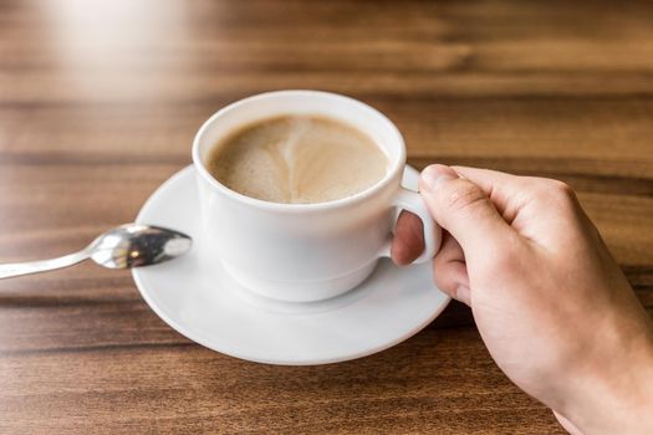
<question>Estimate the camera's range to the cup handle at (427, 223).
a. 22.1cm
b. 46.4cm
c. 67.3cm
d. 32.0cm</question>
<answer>b.</answer>
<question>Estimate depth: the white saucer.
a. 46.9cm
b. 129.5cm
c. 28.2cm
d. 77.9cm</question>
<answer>a.</answer>
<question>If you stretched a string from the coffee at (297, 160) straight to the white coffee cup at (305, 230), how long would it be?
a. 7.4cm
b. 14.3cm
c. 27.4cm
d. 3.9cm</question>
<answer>a.</answer>
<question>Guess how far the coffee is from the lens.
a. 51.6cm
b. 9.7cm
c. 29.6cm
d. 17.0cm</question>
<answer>a.</answer>
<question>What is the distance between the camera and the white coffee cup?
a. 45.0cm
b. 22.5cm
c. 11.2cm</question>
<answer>a.</answer>
